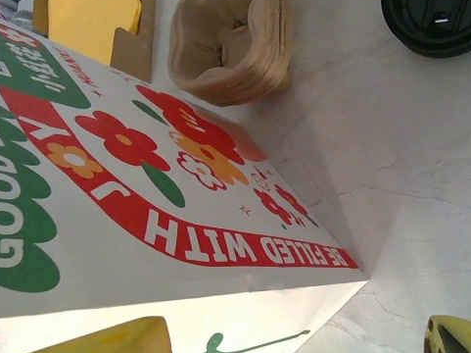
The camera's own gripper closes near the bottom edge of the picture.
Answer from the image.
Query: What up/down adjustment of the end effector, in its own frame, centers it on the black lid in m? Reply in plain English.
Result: Looks like 0.072m up.
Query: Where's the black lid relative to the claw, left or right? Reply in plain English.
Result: I'd say right.
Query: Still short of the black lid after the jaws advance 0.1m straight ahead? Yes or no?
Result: Yes
